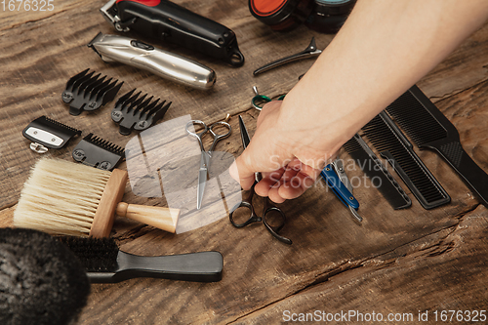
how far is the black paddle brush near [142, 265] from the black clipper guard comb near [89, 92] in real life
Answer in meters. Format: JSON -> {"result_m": 0.230}
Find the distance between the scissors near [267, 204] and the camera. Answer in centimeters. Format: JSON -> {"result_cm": 48.4}
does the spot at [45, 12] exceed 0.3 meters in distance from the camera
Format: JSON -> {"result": true}
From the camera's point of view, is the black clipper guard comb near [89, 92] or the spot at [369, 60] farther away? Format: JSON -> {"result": "black clipper guard comb near [89, 92]"}
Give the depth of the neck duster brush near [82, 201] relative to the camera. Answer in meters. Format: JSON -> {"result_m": 0.432}
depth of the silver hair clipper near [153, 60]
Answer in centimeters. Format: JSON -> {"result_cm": 54.9}
